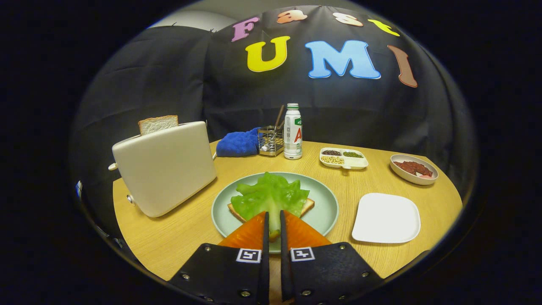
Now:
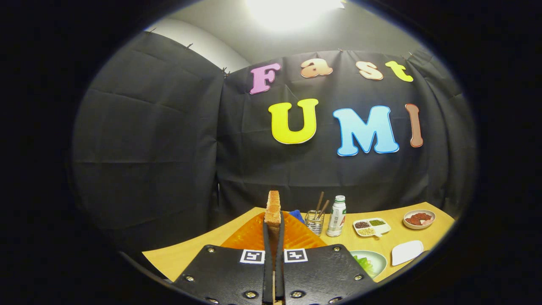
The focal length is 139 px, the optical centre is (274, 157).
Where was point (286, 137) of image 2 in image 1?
[259, 66]
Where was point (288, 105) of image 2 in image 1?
[263, 43]
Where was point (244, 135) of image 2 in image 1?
[224, 73]
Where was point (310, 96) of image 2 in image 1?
[283, 34]
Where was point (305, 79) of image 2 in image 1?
[280, 24]
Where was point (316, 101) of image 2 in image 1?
[287, 37]
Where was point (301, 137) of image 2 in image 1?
[273, 65]
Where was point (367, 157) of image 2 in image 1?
[342, 80]
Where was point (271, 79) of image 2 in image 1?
[250, 29]
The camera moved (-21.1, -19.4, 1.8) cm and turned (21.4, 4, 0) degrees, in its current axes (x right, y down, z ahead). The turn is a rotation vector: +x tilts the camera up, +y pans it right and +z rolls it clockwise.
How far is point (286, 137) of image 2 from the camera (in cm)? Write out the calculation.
In image 1: (259, 66)
Lens distortion: too large to triangulate
Depth by eye ~ 81.5 cm
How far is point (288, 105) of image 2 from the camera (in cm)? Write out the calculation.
In image 1: (263, 43)
Lens distortion: too large to triangulate
Depth by eye ~ 82.0 cm
